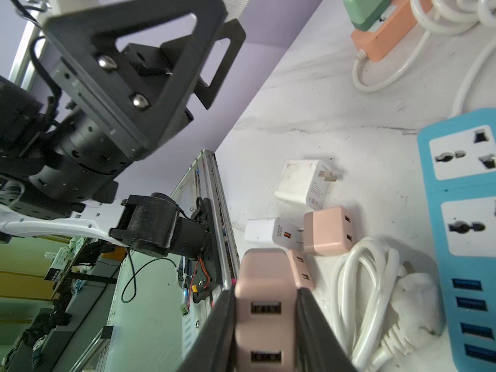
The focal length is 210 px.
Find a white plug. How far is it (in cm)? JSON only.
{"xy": [305, 179], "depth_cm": 24.9}
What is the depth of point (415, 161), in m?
0.197
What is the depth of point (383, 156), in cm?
22.2
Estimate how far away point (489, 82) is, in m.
0.178
